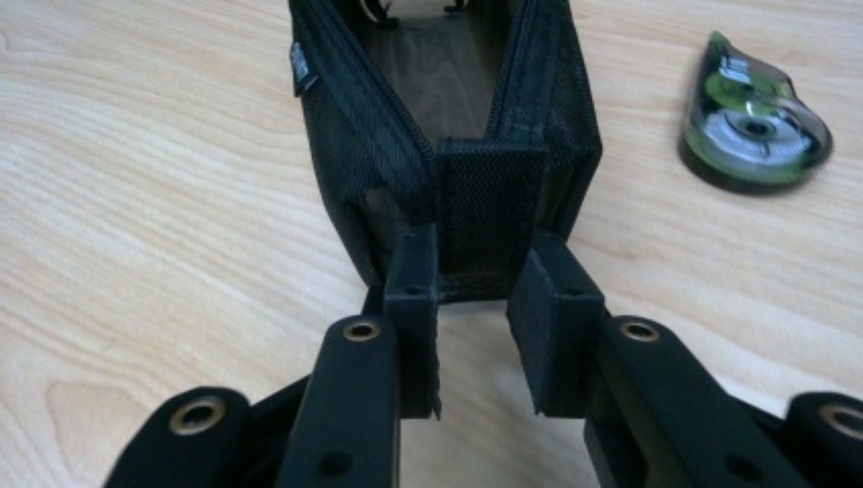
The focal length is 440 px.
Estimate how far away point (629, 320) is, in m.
0.074
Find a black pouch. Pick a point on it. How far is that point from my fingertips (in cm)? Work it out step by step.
Where the fingertips would meet: pixel (465, 269), depth ≈ 11.2 cm
Black pouch: pixel (420, 153), depth ≈ 9.5 cm
Ahead = object depth - fingertip depth = 9.5 - 11.2 = -1.7 cm
Right of the fingertips ≈ -1.1 cm
Down from the fingertips ≈ -2.6 cm
Total distance = √(ahead² + right² + down²) = √((-1.7)² + (-1.1)² + (-2.6)²) = 3.3 cm
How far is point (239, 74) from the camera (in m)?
0.242
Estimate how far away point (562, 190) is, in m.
0.105
